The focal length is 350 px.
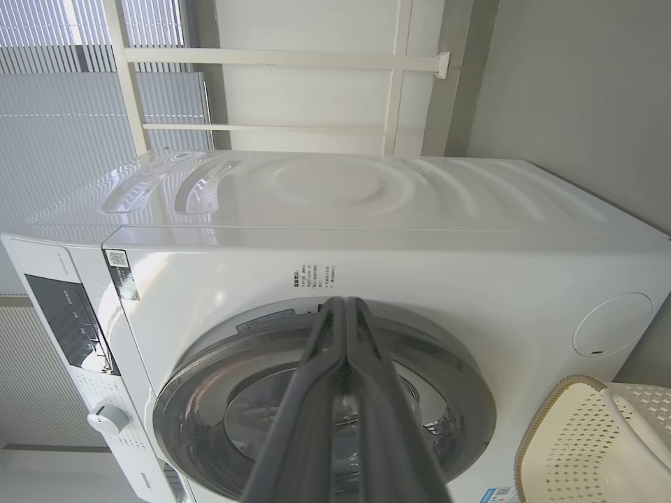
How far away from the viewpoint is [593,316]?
40.7 cm

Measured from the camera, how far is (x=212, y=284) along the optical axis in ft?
1.228

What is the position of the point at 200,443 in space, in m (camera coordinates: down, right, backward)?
(0.263, -0.185, -0.460)

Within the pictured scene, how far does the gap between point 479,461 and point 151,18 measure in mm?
1254

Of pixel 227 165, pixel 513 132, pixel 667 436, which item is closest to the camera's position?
pixel 667 436

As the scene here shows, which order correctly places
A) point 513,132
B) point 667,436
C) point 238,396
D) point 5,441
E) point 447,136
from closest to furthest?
1. point 667,436
2. point 238,396
3. point 513,132
4. point 447,136
5. point 5,441

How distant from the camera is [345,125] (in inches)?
41.34

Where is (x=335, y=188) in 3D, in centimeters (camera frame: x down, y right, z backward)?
(-9.3, 0.0, -49.7)

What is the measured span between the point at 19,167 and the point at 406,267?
1419 millimetres

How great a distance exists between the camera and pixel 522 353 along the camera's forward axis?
43.7 cm

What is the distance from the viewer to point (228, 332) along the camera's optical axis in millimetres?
385

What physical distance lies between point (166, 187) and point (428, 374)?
435 millimetres

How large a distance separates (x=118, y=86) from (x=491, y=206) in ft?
3.680

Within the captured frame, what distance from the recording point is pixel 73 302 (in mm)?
386

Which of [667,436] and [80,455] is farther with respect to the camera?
[80,455]

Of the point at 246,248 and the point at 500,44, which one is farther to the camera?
the point at 500,44

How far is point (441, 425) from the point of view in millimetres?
464

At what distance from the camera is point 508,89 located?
78.9cm

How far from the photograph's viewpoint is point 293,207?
440 millimetres

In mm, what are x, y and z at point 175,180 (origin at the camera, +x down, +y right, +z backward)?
(-109, -244, -514)

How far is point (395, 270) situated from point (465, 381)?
15.3cm

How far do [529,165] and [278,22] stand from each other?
760 mm
